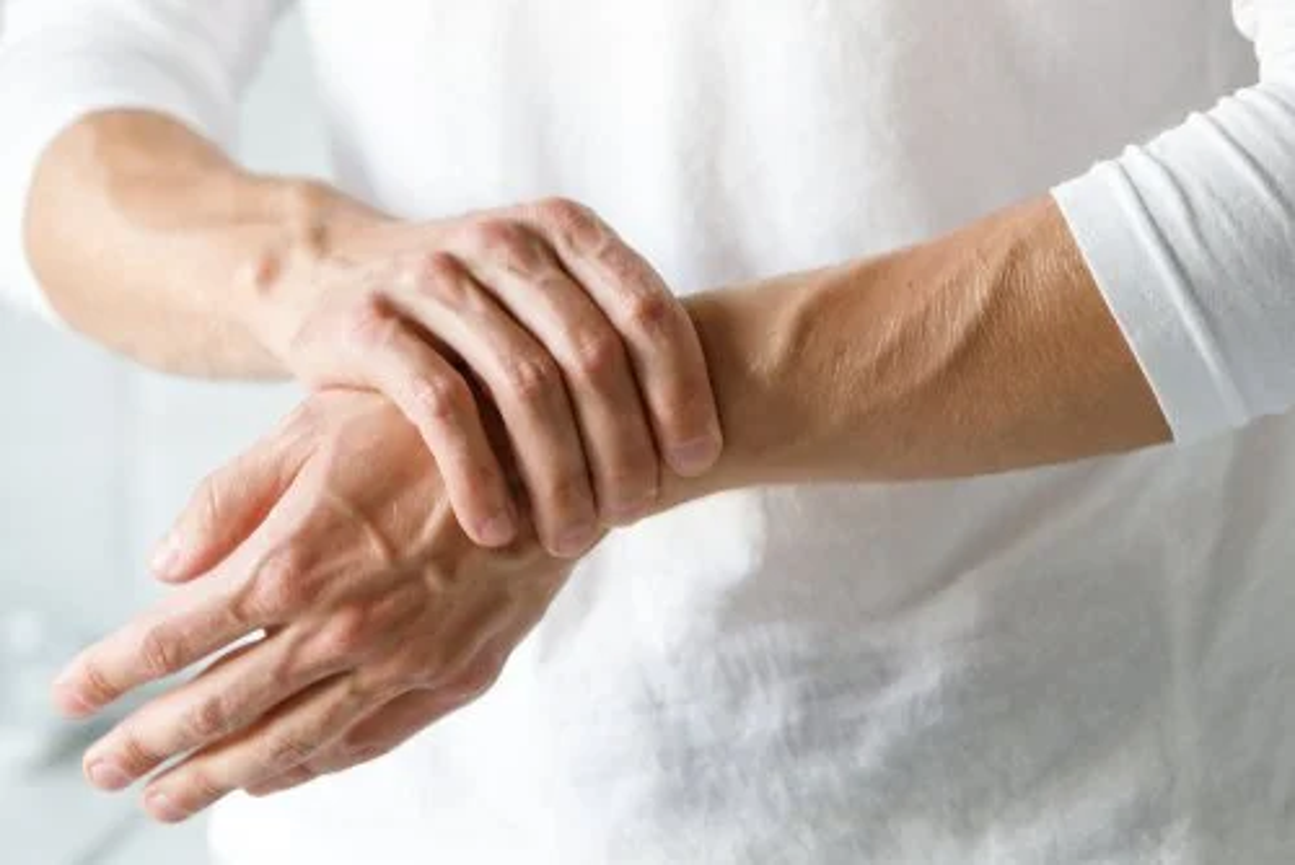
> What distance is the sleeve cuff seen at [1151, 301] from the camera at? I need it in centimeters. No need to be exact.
111
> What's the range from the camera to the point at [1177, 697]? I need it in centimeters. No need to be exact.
129
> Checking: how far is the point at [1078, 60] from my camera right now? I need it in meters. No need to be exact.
1.25
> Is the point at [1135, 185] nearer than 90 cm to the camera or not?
No
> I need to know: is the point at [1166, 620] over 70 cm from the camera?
Yes
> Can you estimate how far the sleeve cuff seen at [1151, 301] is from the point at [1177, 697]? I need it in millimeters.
240
